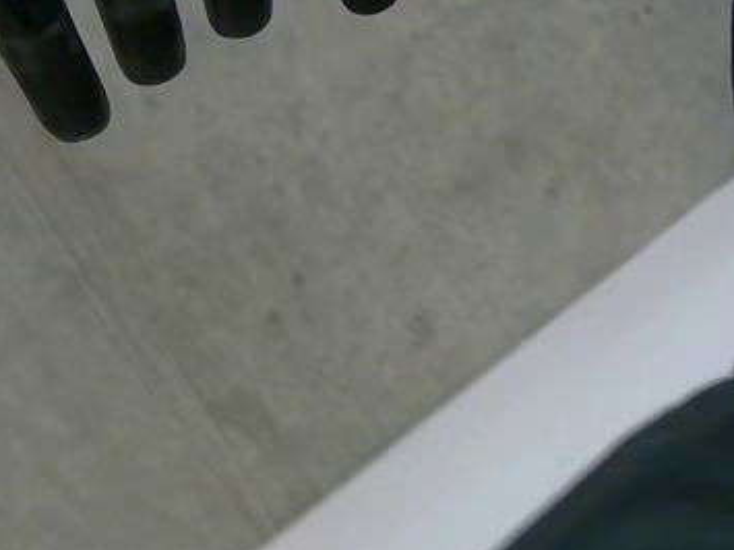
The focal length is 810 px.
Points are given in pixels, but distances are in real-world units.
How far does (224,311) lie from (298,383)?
0.287ft

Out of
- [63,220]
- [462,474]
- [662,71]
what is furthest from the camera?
[662,71]

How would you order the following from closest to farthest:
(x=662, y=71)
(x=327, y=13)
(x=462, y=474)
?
(x=462, y=474) → (x=327, y=13) → (x=662, y=71)

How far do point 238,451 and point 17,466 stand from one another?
166 millimetres

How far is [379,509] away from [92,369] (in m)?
0.25

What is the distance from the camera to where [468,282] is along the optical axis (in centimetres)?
76.3

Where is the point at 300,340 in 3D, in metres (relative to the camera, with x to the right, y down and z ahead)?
(-0.056, 0.056, 0.694)

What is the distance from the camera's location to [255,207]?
0.69 meters

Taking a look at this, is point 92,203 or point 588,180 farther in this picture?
point 588,180

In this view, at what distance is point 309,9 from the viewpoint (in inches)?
29.09

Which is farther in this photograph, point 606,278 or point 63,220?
point 606,278

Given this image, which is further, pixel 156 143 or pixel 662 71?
pixel 662 71

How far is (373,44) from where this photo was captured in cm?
75.9

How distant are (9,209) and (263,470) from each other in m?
0.28

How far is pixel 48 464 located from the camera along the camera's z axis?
1.986 feet

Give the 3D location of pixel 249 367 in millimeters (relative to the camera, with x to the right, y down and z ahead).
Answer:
(-97, 77, 673)

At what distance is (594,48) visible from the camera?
85.9 centimetres

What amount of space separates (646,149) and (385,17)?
318 mm

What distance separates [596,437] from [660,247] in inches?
15.42

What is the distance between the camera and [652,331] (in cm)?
58.3

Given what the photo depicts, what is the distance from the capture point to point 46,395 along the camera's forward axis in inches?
24.08

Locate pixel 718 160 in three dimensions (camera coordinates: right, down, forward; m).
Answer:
(0.395, -0.129, 0.905)

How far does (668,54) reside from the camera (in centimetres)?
89.7
